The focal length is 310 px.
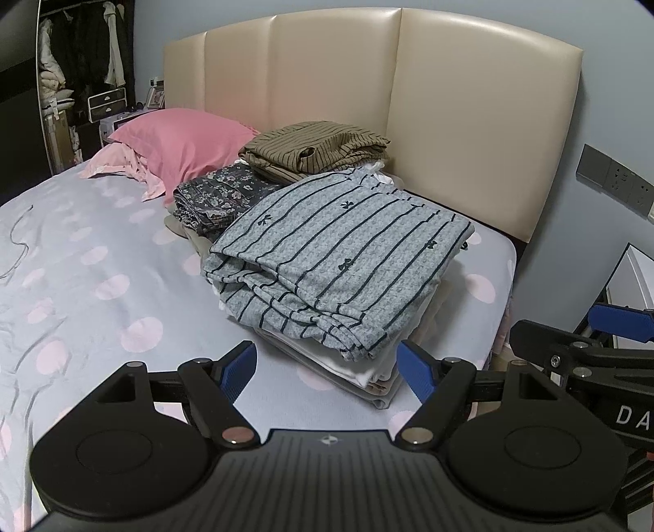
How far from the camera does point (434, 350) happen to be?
40.9 cm

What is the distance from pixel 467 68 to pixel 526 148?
0.757 ft

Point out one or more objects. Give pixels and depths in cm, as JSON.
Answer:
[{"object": "bed", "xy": [82, 266], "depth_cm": 48.2}, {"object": "headboard", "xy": [470, 123], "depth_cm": 60.9}]

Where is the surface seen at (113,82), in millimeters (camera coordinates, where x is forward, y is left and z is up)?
(1522, 1646, 1466)

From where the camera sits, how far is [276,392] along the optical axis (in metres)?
0.342

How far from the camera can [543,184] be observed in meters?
0.569

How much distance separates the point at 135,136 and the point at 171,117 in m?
0.160

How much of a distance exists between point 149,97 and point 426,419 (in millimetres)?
2147

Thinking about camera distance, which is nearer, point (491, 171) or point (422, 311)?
point (422, 311)

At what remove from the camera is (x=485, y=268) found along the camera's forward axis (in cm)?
56.8

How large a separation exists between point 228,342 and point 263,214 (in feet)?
0.575

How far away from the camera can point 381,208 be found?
380 mm

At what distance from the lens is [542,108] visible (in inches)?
18.84

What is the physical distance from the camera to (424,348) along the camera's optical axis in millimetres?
411

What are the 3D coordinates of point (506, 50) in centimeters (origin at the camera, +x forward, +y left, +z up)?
(45.7, -39.4, 50.1)

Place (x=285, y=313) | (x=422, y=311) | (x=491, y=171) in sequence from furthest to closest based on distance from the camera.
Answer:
(x=491, y=171)
(x=422, y=311)
(x=285, y=313)

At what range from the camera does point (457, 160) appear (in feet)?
2.229

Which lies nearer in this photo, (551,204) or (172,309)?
(172,309)
